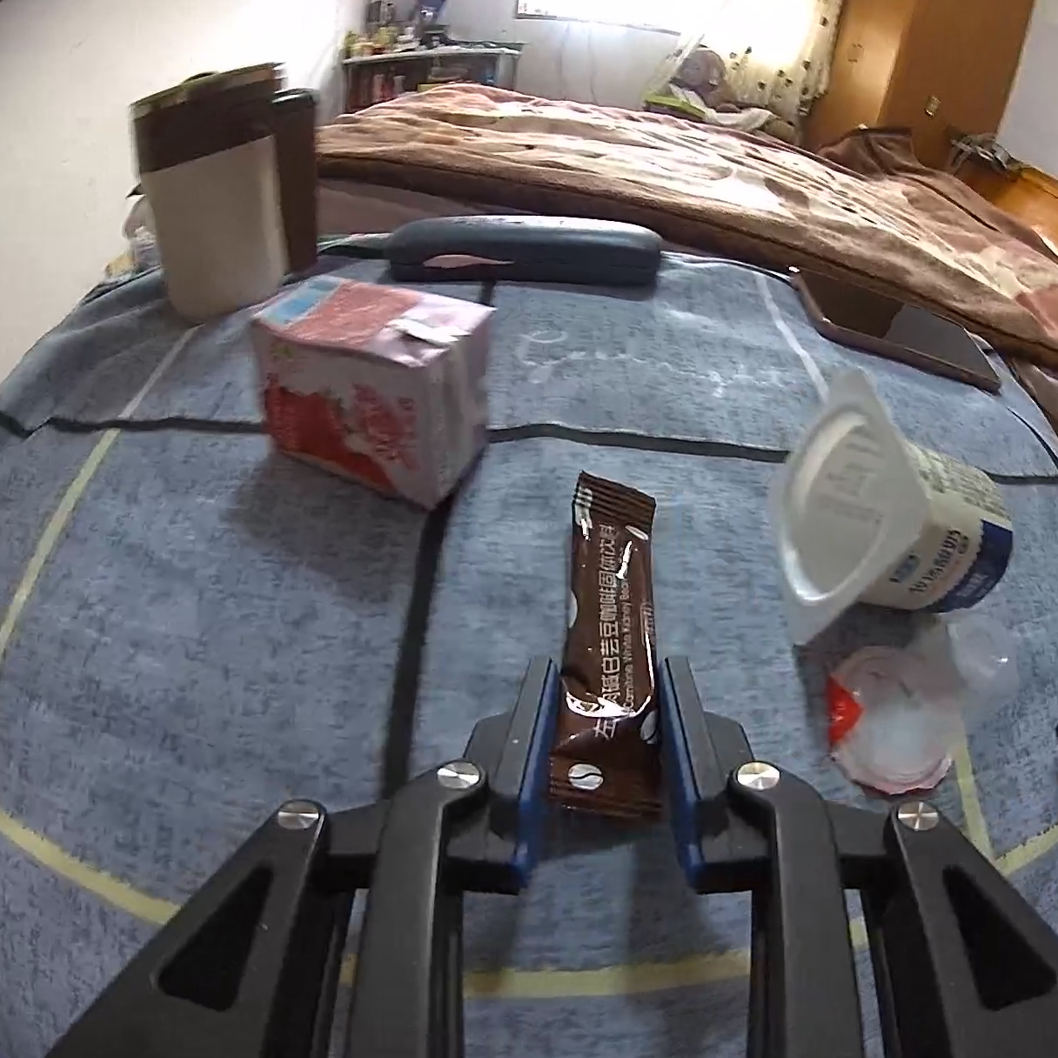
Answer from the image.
> With x increasing toward the image's left edge, which of the brown coffee-stick sachet at (609, 632) or the peeled foil lid has the smaller x?
The peeled foil lid
> Left or right: which direction should I push the white yoghurt cup to close its gap with the photo's centre line?
Left
> To move the peeled foil lid toward the frame edge it is already nearest, should the wrist yaw left or right?
Left
> Someone named the side of the brown coffee-stick sachet at (609, 632) that the white yoghurt cup is on and got it right. Which side did they name, right or left?
Right
